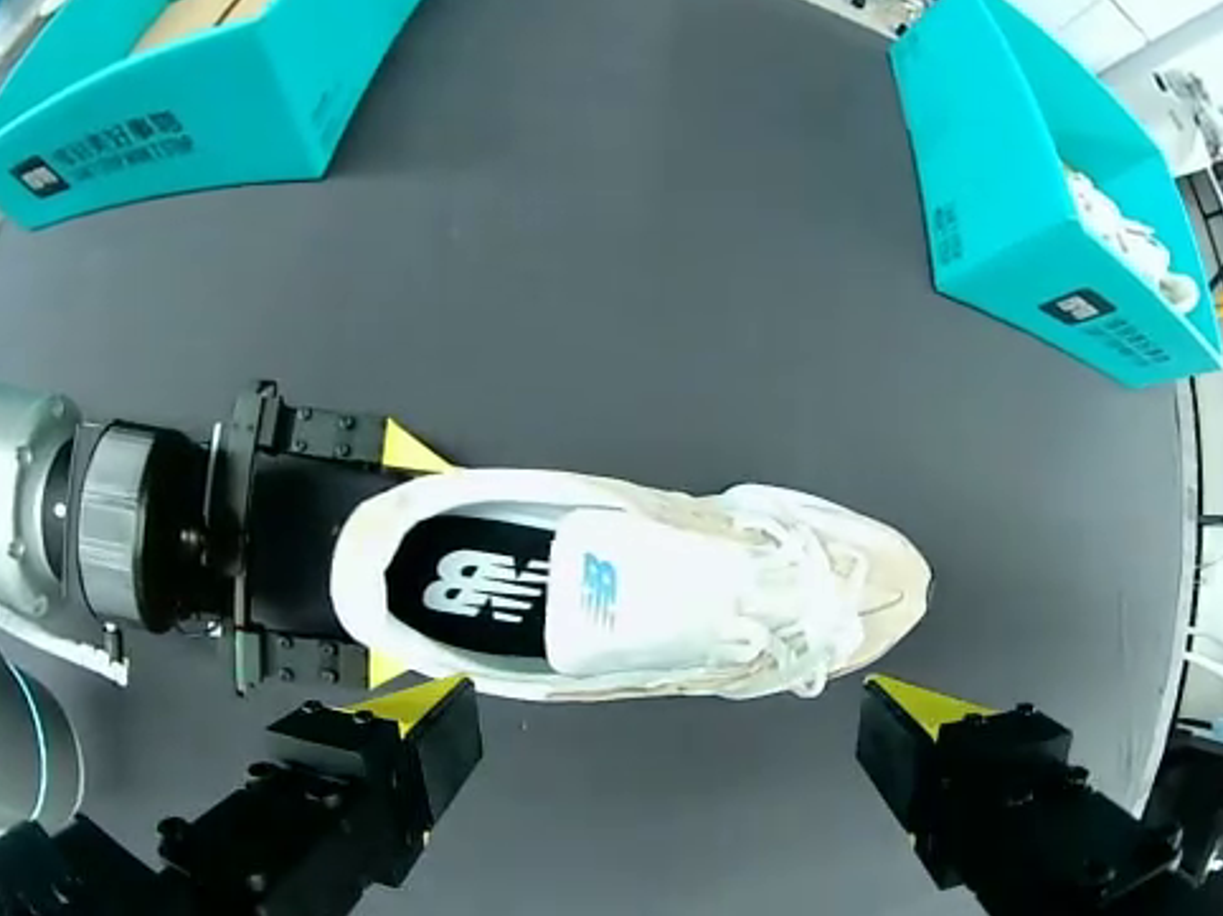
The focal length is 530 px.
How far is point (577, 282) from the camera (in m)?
0.28
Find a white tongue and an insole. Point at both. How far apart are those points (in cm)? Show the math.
White tongue: at (640, 589), depth ≈ 18.9 cm
Insole: at (465, 574), depth ≈ 21.9 cm
Offset across the image ≈ 7.9 cm
Depth offset = 21.9 - 18.9 = 3.0 cm
Distance = √(offset across the image² + depth offset²) = √(7.9² + 3.0²) = 8.5 cm
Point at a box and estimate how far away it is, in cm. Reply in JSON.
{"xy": [1000, 107], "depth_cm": 25.3}
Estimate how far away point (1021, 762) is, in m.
0.06
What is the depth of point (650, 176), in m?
0.29
